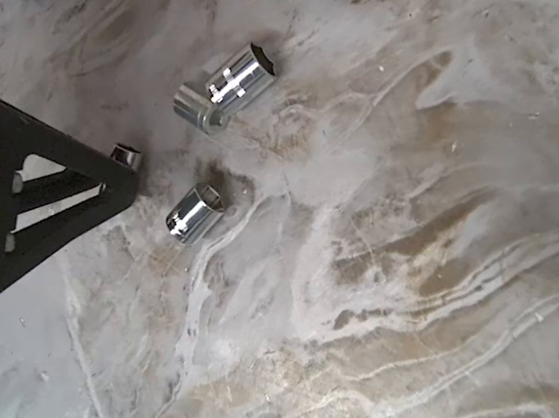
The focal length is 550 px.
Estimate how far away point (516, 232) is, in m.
0.187
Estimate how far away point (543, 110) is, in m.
0.184
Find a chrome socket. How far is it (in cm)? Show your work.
Pixel: (197, 212)
Edge pixels: (173, 237), (217, 192)
Apparent size = √((217 − 173)² + (237 − 192)²) = 63 px
True size ≈ 2.6 cm
Depth = focal length × true size ÷ apparent size = 550 × 2.6 ÷ 63 = 22.7 cm
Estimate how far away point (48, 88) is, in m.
0.288
